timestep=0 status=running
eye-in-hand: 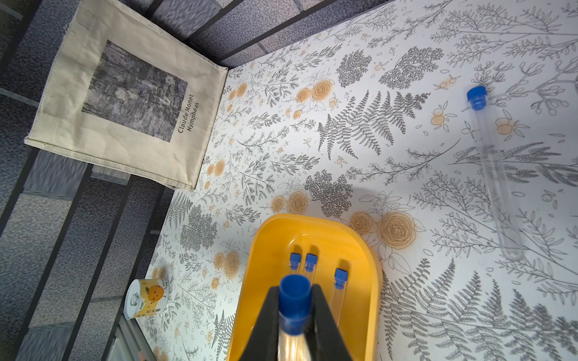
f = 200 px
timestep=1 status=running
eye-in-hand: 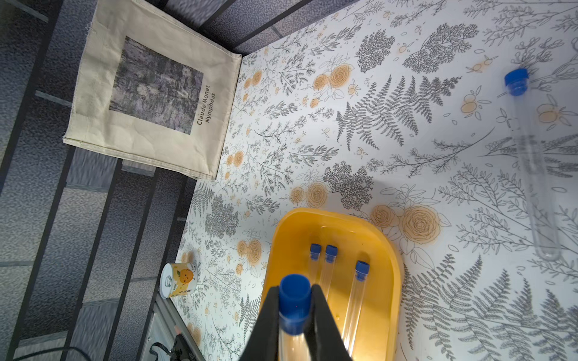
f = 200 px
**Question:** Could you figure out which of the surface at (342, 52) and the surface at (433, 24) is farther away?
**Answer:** The surface at (342, 52).

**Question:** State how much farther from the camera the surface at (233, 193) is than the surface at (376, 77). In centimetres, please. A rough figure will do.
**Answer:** 19 centimetres.

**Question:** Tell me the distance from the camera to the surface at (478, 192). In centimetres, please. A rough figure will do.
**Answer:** 20 centimetres.

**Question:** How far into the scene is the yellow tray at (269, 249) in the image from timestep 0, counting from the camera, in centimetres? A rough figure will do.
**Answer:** 29 centimetres.

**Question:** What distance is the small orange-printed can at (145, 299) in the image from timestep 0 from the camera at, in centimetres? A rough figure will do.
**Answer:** 44 centimetres.

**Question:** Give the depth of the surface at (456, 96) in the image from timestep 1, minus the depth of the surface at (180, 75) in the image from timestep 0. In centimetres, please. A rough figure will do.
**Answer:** -31 centimetres.

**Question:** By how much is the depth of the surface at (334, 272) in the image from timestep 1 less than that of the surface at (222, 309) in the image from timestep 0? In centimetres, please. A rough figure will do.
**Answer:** 9 centimetres.

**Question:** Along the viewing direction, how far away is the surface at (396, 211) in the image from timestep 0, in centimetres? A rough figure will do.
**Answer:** 24 centimetres.

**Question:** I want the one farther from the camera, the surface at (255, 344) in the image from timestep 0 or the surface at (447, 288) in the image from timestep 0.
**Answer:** The surface at (447, 288) in the image from timestep 0.

